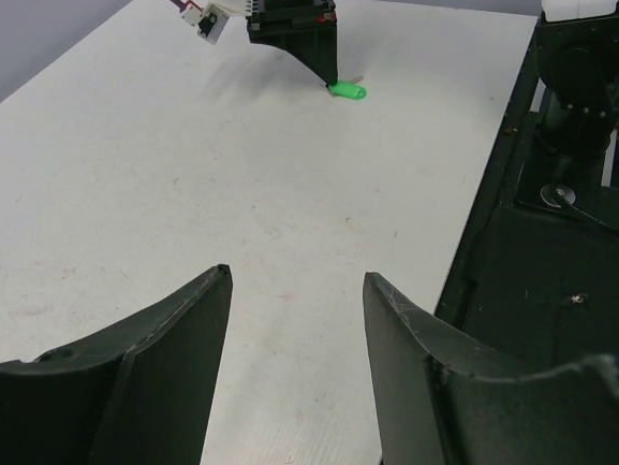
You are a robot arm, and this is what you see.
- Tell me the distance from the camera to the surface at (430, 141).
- 0.467 m
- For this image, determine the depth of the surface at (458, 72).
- 0.530 m
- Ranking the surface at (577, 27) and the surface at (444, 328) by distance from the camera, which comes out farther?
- the surface at (577, 27)
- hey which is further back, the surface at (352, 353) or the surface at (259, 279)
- the surface at (259, 279)
